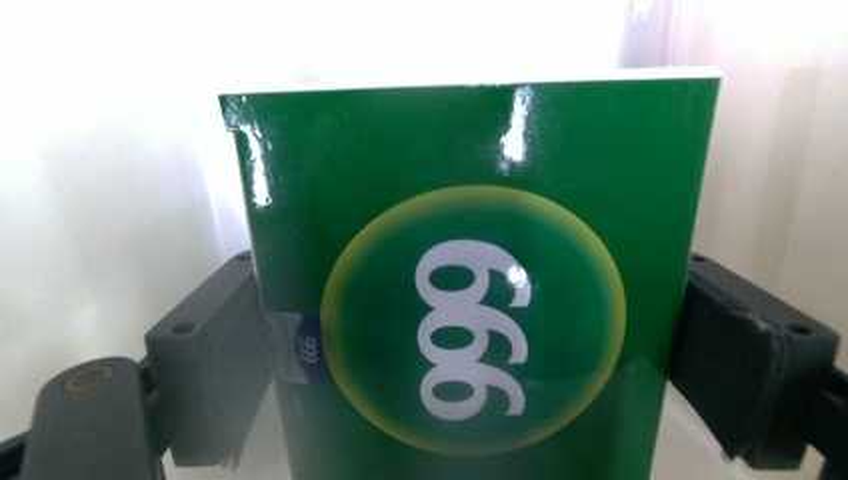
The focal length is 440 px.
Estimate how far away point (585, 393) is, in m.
0.077
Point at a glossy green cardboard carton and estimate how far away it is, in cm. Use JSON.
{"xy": [473, 211], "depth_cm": 6.6}
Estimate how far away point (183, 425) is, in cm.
6.8
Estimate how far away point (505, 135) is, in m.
0.061
